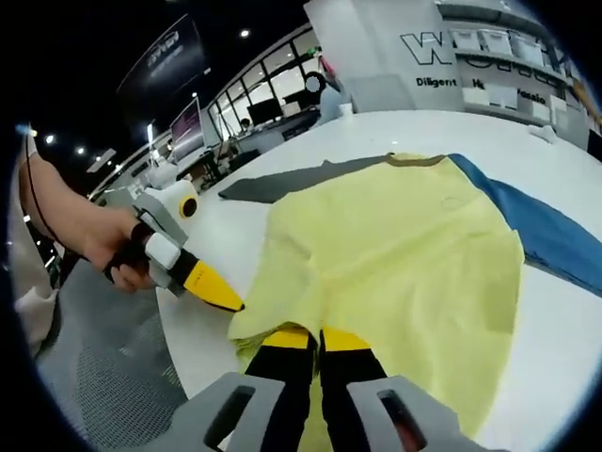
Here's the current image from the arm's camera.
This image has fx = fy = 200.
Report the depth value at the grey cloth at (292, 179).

Looks like 402 millimeters.

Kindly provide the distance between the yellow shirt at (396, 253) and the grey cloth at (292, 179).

The distance is about 297 millimeters.

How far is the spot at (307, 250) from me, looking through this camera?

194 millimeters from the camera.

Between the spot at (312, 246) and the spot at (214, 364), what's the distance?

Estimated: 152 millimeters.

